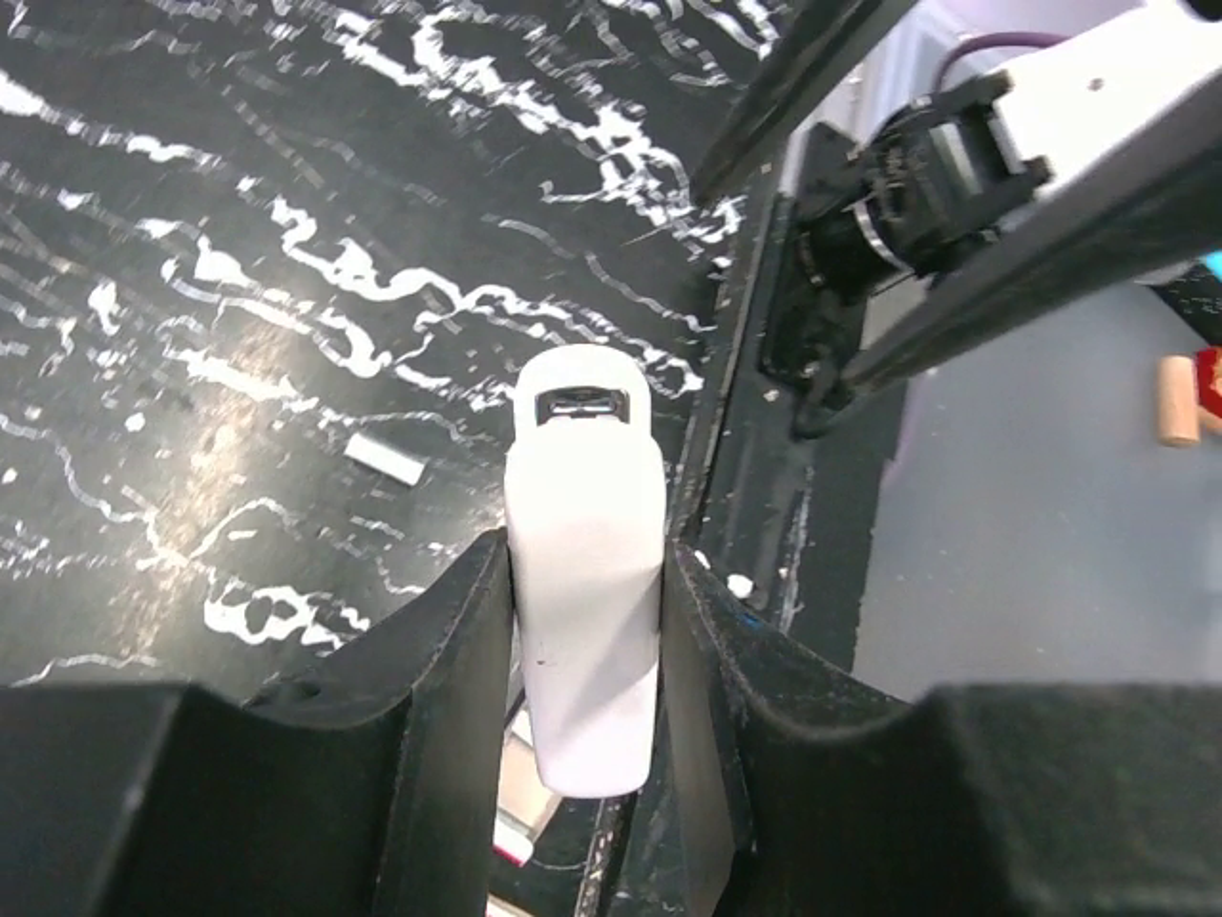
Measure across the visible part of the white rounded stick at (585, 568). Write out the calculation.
True size: about 10.5 cm
Endpoints: (585, 346), (585, 797)
Size in the image = 797 - 346 = 451 px
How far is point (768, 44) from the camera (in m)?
0.517
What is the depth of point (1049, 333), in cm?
58.0
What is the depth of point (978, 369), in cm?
54.0
